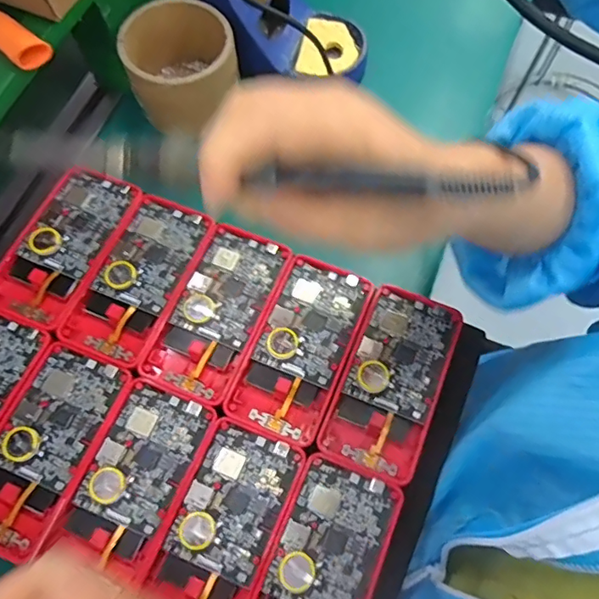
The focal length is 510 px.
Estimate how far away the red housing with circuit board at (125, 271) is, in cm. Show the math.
Endpoints: (175, 203), (93, 352)
Actual size ~ 11.9 cm
Apparent size = sqrt((175 - 93)**2 + (352 - 203)**2) = 170 px
Distance = focal length * actual size / apparent size = 510 * 11.9 / 170 = 35.7 cm
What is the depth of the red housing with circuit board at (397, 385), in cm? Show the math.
Endpoints: (425, 298), (360, 468)
Actual size ~ 11.9 cm
Apparent size = sqrt((425 - 360)**2 + (468 - 298)**2) = 182 px
Distance = focal length * actual size / apparent size = 510 * 11.9 / 182 = 33.3 cm
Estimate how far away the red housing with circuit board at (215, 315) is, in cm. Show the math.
Endpoints: (253, 234), (176, 390)
Actual size ~ 12.0 cm
Apparent size = sqrt((253 - 176)**2 + (390 - 234)**2) = 174 px
Distance = focal length * actual size / apparent size = 510 * 12.0 / 174 = 35.2 cm
